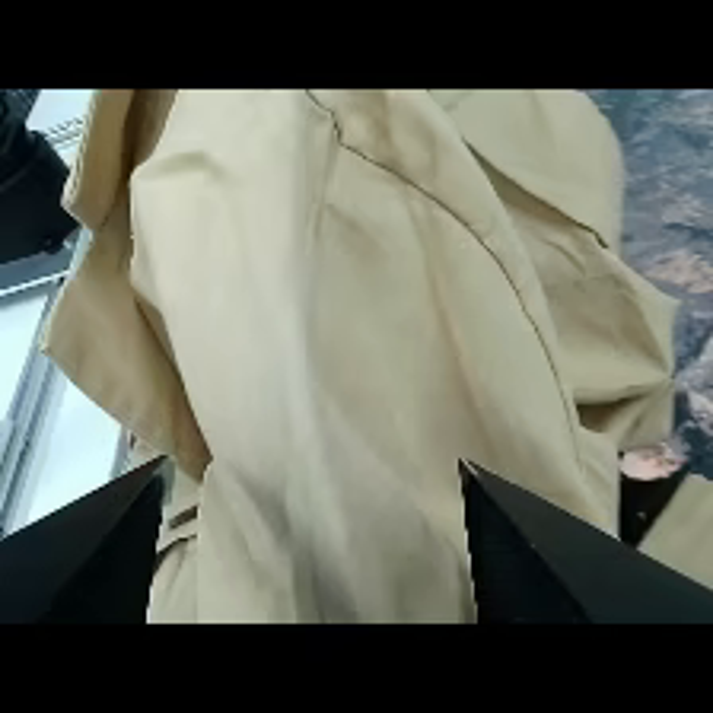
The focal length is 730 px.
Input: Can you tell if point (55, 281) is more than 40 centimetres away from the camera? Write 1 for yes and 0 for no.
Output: 1
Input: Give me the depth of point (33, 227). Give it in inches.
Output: 28 inches
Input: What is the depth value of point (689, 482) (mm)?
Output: 349 millimetres
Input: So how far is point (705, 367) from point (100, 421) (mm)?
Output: 402 millimetres
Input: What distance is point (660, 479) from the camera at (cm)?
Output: 35 centimetres
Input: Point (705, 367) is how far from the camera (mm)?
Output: 388 millimetres
